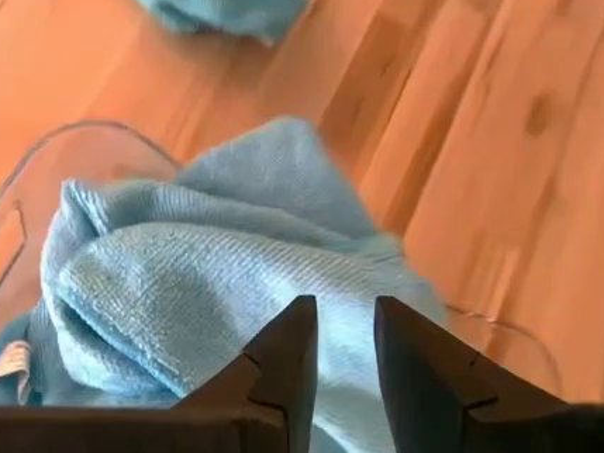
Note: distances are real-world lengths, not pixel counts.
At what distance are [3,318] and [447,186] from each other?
29.9 cm

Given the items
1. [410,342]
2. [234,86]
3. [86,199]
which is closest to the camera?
[410,342]

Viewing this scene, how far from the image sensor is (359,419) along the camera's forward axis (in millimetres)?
159

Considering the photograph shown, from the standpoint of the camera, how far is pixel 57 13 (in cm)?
29.6

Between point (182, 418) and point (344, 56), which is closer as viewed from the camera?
point (182, 418)

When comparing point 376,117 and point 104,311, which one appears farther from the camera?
point 376,117

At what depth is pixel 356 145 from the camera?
325 mm

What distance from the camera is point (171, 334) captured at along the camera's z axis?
6.31 inches

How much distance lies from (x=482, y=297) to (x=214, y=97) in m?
0.234

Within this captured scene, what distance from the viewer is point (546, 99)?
368 mm

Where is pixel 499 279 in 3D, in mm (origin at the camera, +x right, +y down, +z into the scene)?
(145, 39, 331)

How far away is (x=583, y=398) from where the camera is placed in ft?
1.079

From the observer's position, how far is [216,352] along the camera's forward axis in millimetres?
167

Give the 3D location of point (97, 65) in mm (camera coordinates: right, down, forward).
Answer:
(-131, -103, 296)

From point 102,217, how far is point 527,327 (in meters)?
0.297

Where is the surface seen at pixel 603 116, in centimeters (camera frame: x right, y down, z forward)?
(25.2, -9.2, 37.7)

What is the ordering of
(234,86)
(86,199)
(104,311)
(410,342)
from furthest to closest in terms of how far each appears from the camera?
(234,86) → (86,199) → (104,311) → (410,342)

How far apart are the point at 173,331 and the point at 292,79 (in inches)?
8.59

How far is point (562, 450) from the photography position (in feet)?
0.127

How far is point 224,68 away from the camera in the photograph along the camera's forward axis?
12.37 inches

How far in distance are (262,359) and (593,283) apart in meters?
0.362

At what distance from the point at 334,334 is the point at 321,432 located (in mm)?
35
